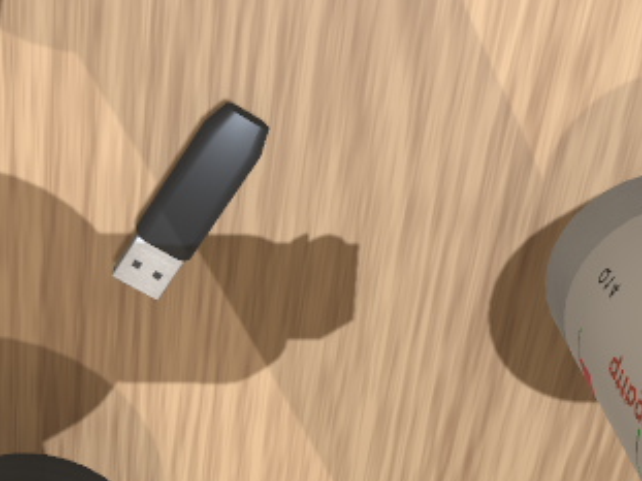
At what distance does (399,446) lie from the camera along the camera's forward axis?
25.2 centimetres

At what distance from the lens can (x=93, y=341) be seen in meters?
0.23

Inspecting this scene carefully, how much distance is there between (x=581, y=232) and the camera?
0.22 metres

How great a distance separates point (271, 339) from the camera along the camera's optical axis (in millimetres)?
236

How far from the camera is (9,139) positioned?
209mm

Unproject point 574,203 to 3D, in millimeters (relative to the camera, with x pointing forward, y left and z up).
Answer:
(226, -55, 8)

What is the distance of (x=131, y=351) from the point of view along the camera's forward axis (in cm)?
23.5

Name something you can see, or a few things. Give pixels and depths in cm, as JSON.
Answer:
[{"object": "plug", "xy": [193, 199], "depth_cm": 21.1}]

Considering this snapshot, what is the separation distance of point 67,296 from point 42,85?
0.167ft

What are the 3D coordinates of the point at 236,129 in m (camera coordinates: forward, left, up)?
(0.205, 0.018, 0.023)

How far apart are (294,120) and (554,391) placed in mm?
94

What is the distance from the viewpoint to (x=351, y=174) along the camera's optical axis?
0.22 meters

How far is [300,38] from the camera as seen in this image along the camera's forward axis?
20.4cm
